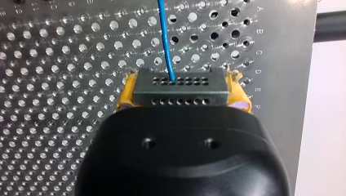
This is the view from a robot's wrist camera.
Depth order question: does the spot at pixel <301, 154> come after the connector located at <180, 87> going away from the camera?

Yep

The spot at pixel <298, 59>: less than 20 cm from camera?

Nope

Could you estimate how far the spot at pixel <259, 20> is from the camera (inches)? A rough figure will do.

Approx. 9 in

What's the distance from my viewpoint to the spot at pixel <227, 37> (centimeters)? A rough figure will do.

Approx. 24 cm

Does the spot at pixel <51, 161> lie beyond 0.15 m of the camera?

Yep

